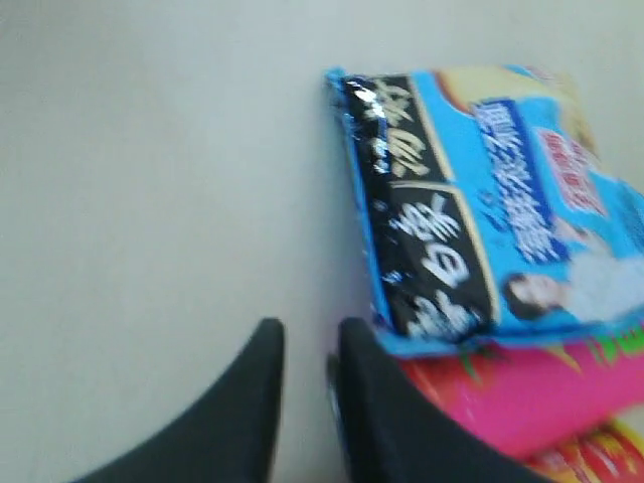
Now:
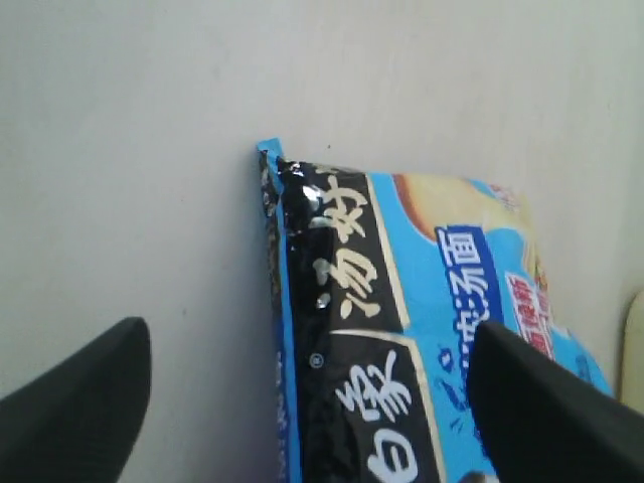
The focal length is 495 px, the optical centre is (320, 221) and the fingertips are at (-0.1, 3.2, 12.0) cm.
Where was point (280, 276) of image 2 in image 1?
[349, 157]
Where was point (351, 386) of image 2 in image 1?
[406, 218]
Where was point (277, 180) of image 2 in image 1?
[340, 93]
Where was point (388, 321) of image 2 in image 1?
[435, 176]
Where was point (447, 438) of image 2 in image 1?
[490, 250]
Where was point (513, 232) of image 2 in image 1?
[546, 99]
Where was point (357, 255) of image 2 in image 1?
[406, 133]
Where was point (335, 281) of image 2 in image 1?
[390, 153]
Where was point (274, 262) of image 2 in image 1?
[345, 150]
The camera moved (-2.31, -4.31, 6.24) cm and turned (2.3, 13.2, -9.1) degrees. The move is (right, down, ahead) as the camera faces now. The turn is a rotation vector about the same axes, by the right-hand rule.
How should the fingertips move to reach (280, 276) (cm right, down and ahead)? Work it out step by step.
Match in image 1: (349, 157)
Lens distortion: small
Without the rotation = (349, 157) rotated by (-2.3, -13.2, 9.1) degrees = (243, 173)
Parallax in y = 173 - 276 = -103 px
Pixels from centre = 173 - 221 = -48 px
Depth = (focal length * move down - pixels from centre * move ahead) / parallax = (495 * (-4.31) - (-48) * 6.24) / (-103) = (-2133.45 - (-299.52)) / (-103) = -1833.93 / (-103) = 17.8 cm
Right of the camera = (x - centre x) * depth / focal length = (280 - 320) * 17.8 / 495 = -1.4 cm
Down from the camera = (y - centre y) * depth / focal length = (276 - 221) * 17.8 / 495 = 2.0 cm
From the fingertips = (right, down, depth) - fingertips = (-1.4, 2.0, 17.8) - (-0.1, 3.2, 12.0) = (-1.3, -1.2, 5.8) cm
Between the fingers? no
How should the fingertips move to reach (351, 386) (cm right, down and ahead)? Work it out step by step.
Match in image 1: (406, 218)
Lens distortion: small
Without the rotation = (406, 218) rotated by (-2.3, -13.2, 9.1) degrees = (289, 242)
Parallax in y = 242 - 386 = -144 px
Pixels from centre = 242 - 221 = 21 px
Depth = (focal length * move down - pixels from centre * move ahead) / parallax = (495 * (-4.31) - 21 * 6.24) / (-144) = (-2133.45 - 131.04) / (-144) = -2264.49 / (-144) = 15.7 cm
Right of the camera = (x - centre x) * depth / focal length = (351 - 320) * 15.7 / 495 = 1.0 cm
Down from the camera = (y - centre y) * depth / focal length = (386 - 221) * 15.7 / 495 = 5.2 cm
From the fingertips = (right, down, depth) - fingertips = (1.0, 5.2, 15.7) - (-0.1, 3.2, 12.0) = (1.1, 2.0, 3.7) cm
Between the fingers? no
